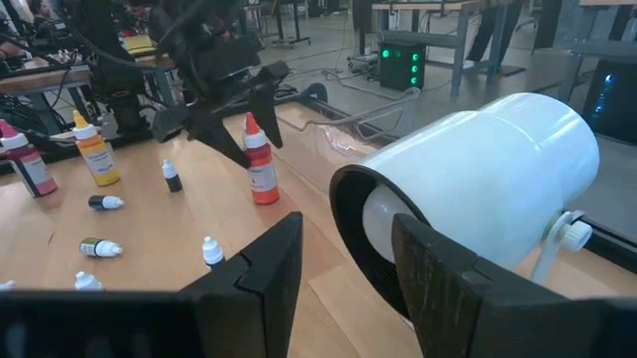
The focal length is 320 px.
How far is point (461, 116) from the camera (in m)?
0.20
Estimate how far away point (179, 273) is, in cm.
32.4
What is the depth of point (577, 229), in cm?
16.9
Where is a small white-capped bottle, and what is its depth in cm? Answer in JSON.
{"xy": [85, 279], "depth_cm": 26.7}
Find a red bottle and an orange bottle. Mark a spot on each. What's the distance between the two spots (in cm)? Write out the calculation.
Red bottle: at (27, 163), depth: about 47.0 cm
Orange bottle: at (262, 173), depth: about 39.8 cm
Offset in the image plane: about 36.1 cm
Depth offset = 47.0 - 39.8 = 7.2 cm
Distance = sqrt(offset in the image plane^2 + depth offset^2) = sqrt(36.1^2 + 7.2^2) = 36.8 cm
